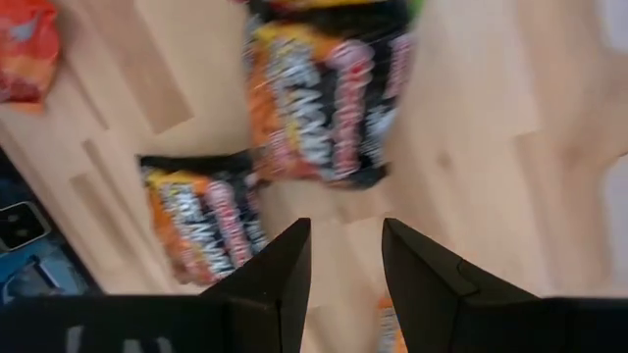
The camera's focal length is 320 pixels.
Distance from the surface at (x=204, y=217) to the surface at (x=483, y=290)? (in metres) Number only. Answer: 0.253
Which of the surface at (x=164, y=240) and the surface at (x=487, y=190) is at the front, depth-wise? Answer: surface at (x=487, y=190)
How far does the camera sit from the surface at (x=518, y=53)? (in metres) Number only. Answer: 0.224
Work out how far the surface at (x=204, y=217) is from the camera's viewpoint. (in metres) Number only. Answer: 0.276
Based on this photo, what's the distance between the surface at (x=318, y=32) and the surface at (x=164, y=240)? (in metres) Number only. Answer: 0.234
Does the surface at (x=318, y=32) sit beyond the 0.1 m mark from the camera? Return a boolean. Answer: true
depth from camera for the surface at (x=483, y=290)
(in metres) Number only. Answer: 0.060
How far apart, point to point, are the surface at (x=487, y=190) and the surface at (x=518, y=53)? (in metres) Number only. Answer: 0.106
